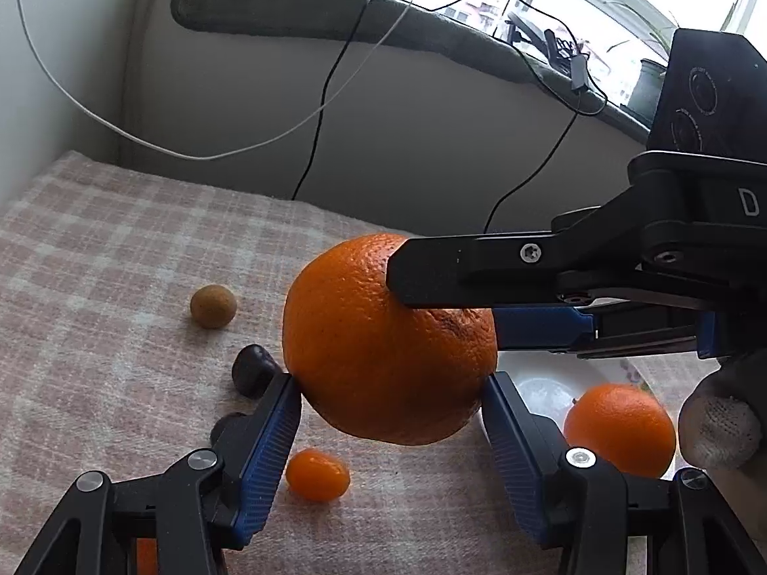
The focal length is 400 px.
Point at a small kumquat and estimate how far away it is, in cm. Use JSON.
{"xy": [318, 474], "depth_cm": 15.6}
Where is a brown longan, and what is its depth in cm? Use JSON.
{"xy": [213, 307], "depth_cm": 21.0}
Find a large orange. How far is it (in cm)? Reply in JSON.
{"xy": [387, 339], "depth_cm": 10.5}
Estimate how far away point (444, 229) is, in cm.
51.1
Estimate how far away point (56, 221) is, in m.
0.220
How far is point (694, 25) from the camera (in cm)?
96.9
